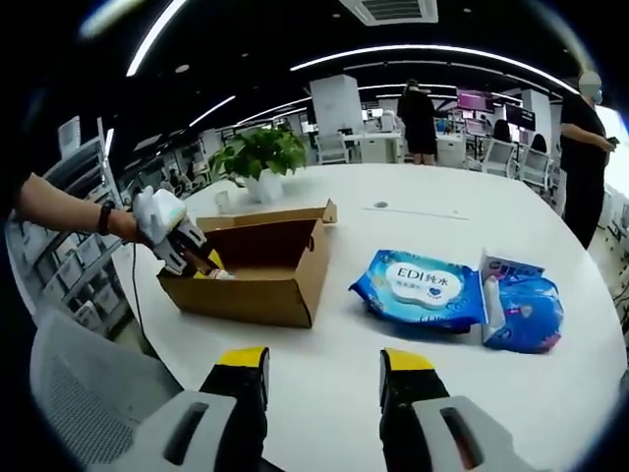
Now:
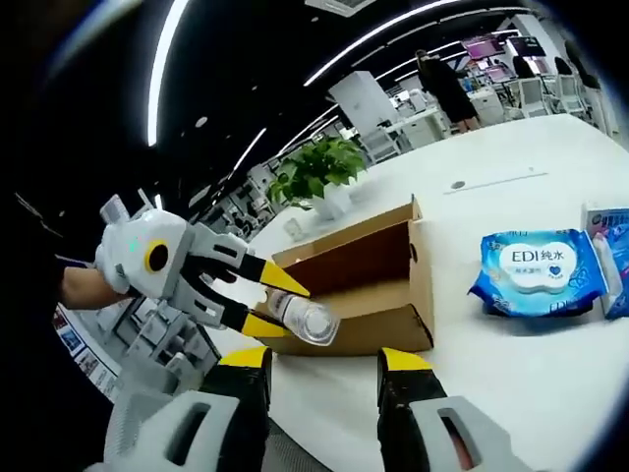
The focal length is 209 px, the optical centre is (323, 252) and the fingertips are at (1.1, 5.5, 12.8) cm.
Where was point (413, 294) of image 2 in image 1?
[298, 274]
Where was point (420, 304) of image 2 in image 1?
[304, 284]
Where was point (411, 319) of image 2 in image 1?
[292, 293]
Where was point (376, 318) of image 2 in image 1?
[262, 286]
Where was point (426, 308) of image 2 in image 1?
[310, 290]
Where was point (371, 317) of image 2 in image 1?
[258, 284]
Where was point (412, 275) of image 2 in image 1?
[302, 260]
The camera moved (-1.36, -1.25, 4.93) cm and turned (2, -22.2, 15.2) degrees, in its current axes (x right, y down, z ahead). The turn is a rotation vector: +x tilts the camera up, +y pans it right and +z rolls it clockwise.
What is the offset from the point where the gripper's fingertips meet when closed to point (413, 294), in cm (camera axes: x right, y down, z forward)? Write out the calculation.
In image 1: (298, 274)
Lens distortion: too large to triangulate
Depth ~ 17.8 cm
Right of the camera ~ 8.3 cm
Down from the camera ~ 3.9 cm
From the fingertips = (right, down, depth) - fingertips = (8.3, 3.9, 17.8) - (1.1, 5.5, 12.8) = (7.2, -1.6, 5.0) cm
Is that point where the fingertips would close? no
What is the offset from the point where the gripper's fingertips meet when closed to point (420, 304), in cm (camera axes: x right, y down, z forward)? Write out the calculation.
In image 1: (304, 284)
Lens distortion: too large to triangulate
Depth ~ 18.6 cm
Right of the camera ~ 9.5 cm
Down from the camera ~ 5.1 cm
From the fingertips = (right, down, depth) - fingertips = (9.5, 5.1, 18.6) - (1.1, 5.5, 12.8) = (8.4, -0.4, 5.8) cm
Is that point where the fingertips would close? no
